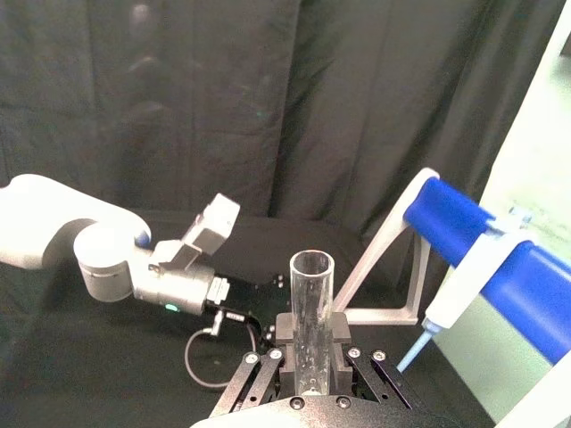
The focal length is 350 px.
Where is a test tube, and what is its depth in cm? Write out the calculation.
Pixel: (312, 267)
Edge pixels: (293, 322), (330, 322)
Apparent size = 330 - 293 = 37 px
Real size ≈ 1.7 cm
Distance from the camera = focal length · real size / apparent size = 350 · 1.7 / 37 = 16.1 cm
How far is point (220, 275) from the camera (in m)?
0.425
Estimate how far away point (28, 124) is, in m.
0.686
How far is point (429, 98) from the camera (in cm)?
75.2
